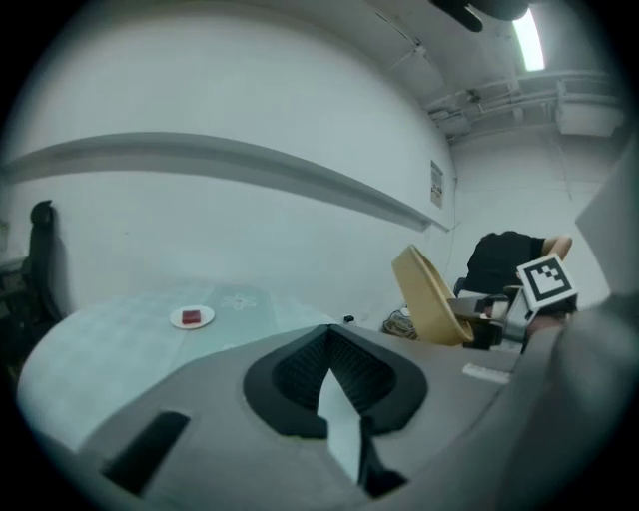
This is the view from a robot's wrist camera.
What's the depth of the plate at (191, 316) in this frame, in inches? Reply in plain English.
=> The depth of the plate at (191, 316) is 15.4in.
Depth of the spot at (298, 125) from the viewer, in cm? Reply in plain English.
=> The z-distance from the camera to the spot at (298, 125) is 72.7cm.
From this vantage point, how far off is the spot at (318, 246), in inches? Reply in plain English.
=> The spot at (318, 246) is at a depth of 41.4in.
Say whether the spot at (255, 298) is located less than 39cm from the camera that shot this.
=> No.
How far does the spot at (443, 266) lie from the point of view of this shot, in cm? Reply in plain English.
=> The z-distance from the camera to the spot at (443, 266) is 205.3cm.
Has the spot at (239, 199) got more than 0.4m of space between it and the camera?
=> Yes.
